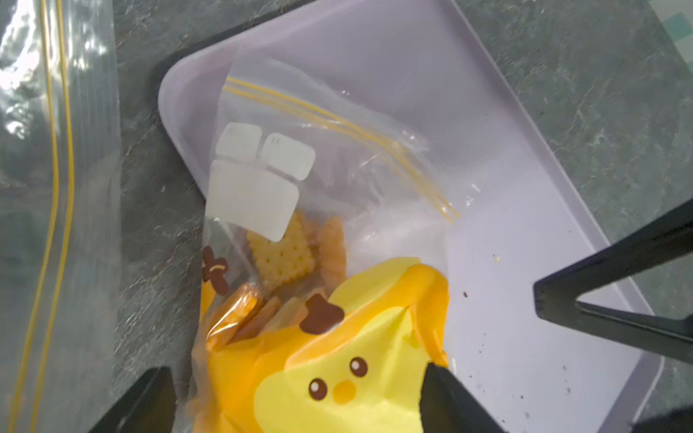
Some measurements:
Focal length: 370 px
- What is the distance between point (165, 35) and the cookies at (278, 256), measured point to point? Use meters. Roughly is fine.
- 0.16 meters
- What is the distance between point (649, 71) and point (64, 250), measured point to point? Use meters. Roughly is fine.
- 0.59 meters
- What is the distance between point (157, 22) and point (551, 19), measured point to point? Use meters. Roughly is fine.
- 0.39 meters
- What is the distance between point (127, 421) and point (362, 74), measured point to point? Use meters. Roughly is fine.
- 0.26 meters
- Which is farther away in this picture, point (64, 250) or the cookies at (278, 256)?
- The cookies at (278, 256)
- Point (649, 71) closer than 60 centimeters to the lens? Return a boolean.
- True
